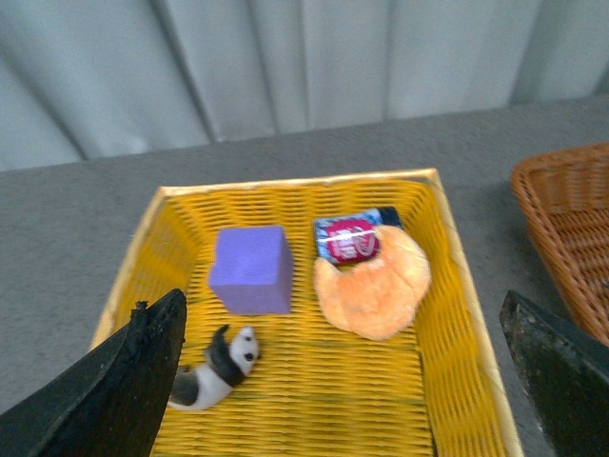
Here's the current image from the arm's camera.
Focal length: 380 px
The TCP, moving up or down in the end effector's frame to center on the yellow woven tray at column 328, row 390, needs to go 8 in down.
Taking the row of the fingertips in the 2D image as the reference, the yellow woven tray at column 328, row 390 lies below it.
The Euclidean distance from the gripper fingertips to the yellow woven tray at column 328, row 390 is 9 in.
